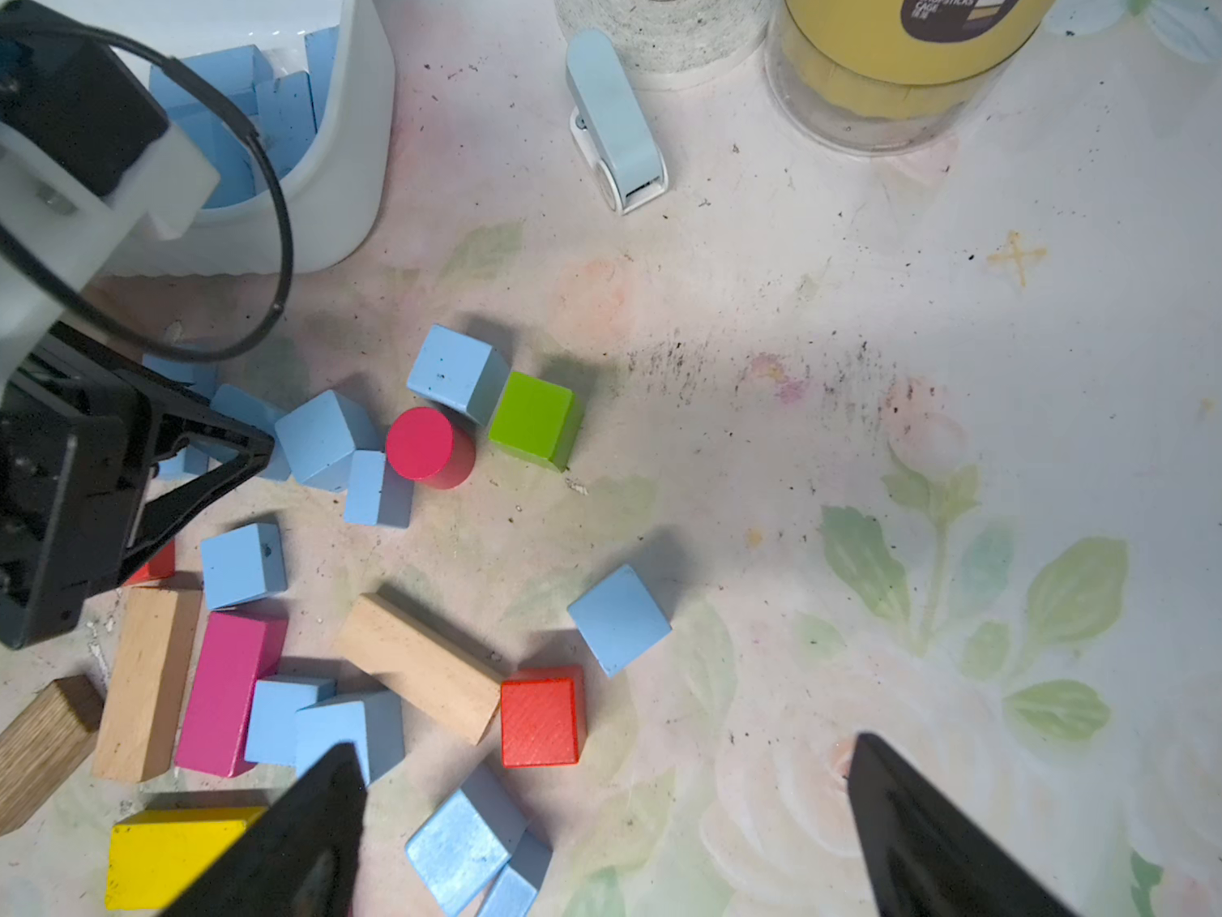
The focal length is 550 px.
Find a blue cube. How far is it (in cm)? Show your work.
Position in the image: (621, 621)
Edge pixels: (587, 641), (652, 597)
Apparent size = sqrt((652 - 587)**2 + (641 - 597)**2) = 78 px
Actual size ~ 3.0 cm
Depth = focal length * actual size / apparent size = 550 * 3.0 / 78 = 21.2 cm
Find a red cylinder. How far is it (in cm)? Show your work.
Position in the image: (432, 452)
Edge pixels: (415, 480), (447, 417)
Apparent size = sqrt((447 - 415)**2 + (480 - 417)**2) = 71 px
Actual size ~ 2.9 cm
Depth = focal length * actual size / apparent size = 550 * 2.9 / 71 = 22.5 cm
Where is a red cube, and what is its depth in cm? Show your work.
Position in the image: (540, 696)
Edge pixels: (501, 718), (584, 715)
Apparent size = sqrt((584 - 501)**2 + (718 - 715)**2) = 83 px
Actual size ~ 3.2 cm
Depth = focal length * actual size / apparent size = 550 * 3.2 / 83 = 21.2 cm
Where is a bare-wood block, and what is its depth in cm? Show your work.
Position in the image: (43, 746)
Edge pixels: (4, 730), (60, 783)
Apparent size = sqrt((60 - 4)**2 + (783 - 730)**2) = 77 px
Actual size ~ 3.3 cm
Depth = focal length * actual size / apparent size = 550 * 3.3 / 77 = 23.6 cm
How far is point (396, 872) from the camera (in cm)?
23.1
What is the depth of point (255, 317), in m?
0.287
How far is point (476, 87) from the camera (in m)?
0.302
